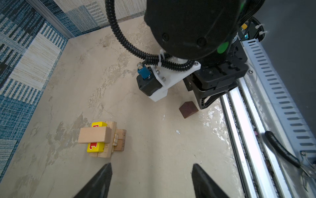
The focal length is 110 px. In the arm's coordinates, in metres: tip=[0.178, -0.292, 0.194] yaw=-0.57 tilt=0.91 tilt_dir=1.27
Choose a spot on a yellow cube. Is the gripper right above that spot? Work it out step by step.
Yellow cube: at (95, 147)
Where the gripper would land: (177, 150)
Offset right in the picture ≈ -0.162 m
Offset up in the picture ≈ 0.009 m
Picture right, in the arm's axes = (cos(yaw), sin(yaw)) = (cos(-0.57), sin(-0.57)) = (0.842, -0.540)
Picture up, in the arm's axes = (-sin(yaw), cos(yaw)) = (0.540, 0.842)
Move = offset right · picture right + offset up · picture up = -0.162 · (0.842, -0.540) + 0.009 · (0.540, 0.842) = (-0.132, 0.095) m
Goal = tip + move = (0.178, -0.292) + (-0.132, 0.095) = (0.046, -0.197) m
Distance to move = √((-0.132)² + 0.095²) = 0.163 m
Lined up (within 0.02 m)? 0.163 ≥ 0.02, so no
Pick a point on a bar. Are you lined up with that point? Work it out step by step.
Bar: at (94, 136)
Where the gripper would land: (177, 150)
Offset right in the picture ≈ -0.160 m
Offset up in the picture ≈ 0.028 m
Picture right, in the arm's axes = (cos(yaw), sin(yaw)) = (cos(-0.57), sin(-0.57)) = (0.842, -0.540)
Picture up, in the arm's axes = (-sin(yaw), cos(yaw)) = (0.540, 0.842)
Move = offset right · picture right + offset up · picture up = -0.160 · (0.842, -0.540) + 0.028 · (0.540, 0.842) = (-0.120, 0.110) m
Goal = tip + move = (0.178, -0.292) + (-0.120, 0.110) = (0.058, -0.182) m
Distance to move = √((-0.120)² + 0.110²) = 0.163 m
Lined up (within 0.02 m)? 0.163 ≥ 0.02, so no
